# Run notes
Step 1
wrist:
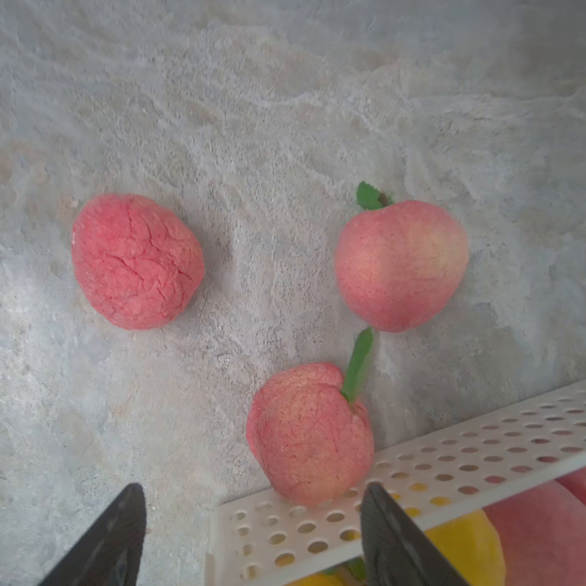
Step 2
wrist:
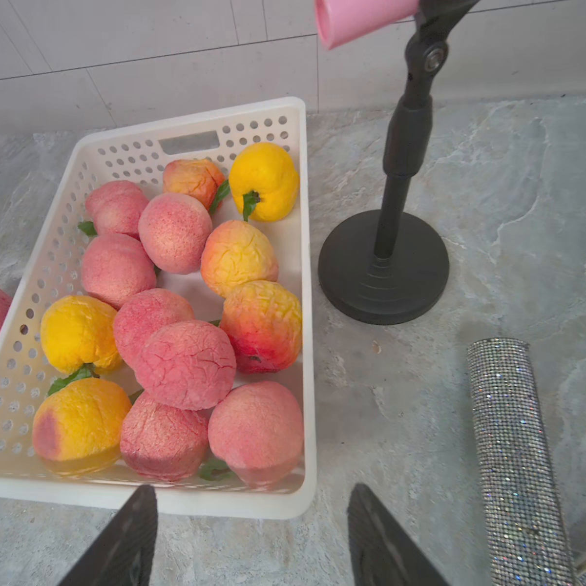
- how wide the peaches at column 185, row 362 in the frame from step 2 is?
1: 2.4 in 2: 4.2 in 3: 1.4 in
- 1
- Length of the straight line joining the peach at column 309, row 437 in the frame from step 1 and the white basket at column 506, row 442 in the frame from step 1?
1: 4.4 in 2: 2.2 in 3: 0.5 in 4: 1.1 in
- 1
